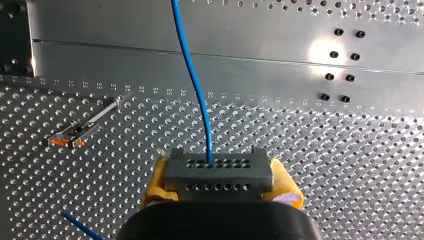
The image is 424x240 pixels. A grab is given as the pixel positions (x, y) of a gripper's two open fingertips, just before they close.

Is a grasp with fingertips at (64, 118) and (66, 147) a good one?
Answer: Yes

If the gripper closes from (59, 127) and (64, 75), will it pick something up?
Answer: No

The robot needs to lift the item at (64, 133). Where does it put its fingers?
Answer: [[49, 106], [95, 158]]

